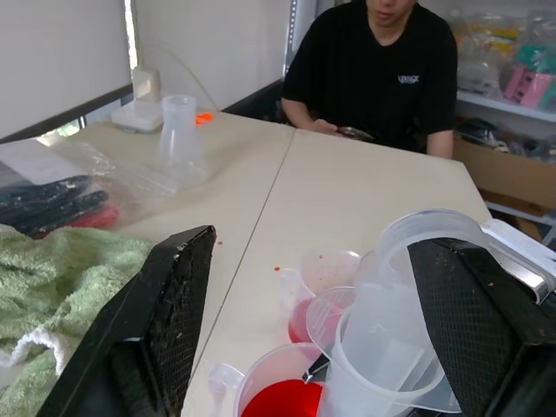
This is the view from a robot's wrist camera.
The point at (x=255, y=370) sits twenty-three centimetres from the camera.
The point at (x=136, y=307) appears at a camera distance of six centimetres.
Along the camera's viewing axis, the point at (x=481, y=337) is seven centimetres out.
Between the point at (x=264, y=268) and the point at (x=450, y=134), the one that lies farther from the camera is the point at (x=450, y=134).
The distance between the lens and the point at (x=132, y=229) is forty-five centimetres.
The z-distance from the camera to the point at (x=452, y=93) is ninety-one centimetres.
